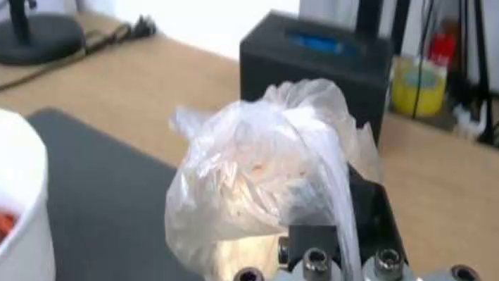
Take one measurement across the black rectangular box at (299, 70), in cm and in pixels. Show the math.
Physical size ≈ 19.6 cm
Edges: (240, 56), (387, 92)
Size in pixels = sqrt((387 - 240)^2 + (92 - 56)^2) = 151 px
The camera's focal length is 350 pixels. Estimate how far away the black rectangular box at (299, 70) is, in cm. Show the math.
Distance from the camera = focal length * physical size / size in pixels = 350 * 19.6 / 151 = 45.4 cm
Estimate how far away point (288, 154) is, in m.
0.124
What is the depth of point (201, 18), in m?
0.660
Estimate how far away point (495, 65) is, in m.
2.450
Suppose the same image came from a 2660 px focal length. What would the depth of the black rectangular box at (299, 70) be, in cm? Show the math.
Distance from the camera = focal length * physical size / size in pixels = 2660 * 19.6 / 151 = 345.3 cm
